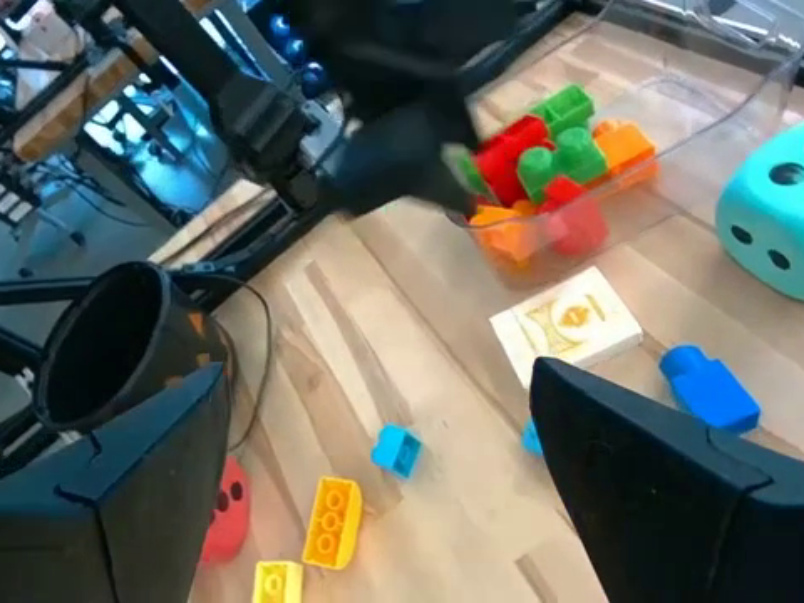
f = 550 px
<question>Advance the TCP 50 cm along its approach direction: would it remain short of the light blue block at pixel (799, 201)?
A. Yes B. No</question>
<answer>B.</answer>
<question>Which way must you shift to be aligned with the green block at pixel (580, 158): left or right?
A. left B. right</question>
<answer>B.</answer>
<question>In a straight line, how far is the yellow block at pixel (337, 501) from the fingertips?
A. 35.8 cm B. 56.6 cm</question>
<answer>A.</answer>
<question>Is the light blue block at pixel (799, 201) leftwards compared to the claw?
A. Yes B. No</question>
<answer>B.</answer>
<question>What is the up/down distance the TCP must travel in the tool frame to align with the green block at pixel (580, 158)?</question>
<answer>0.8 cm up</answer>
<question>How far must the end effector move forward until its tips are level with the green block at pixel (580, 158)?
A. 33.9 cm B. 15.7 cm C. 7.2 cm</question>
<answer>A.</answer>
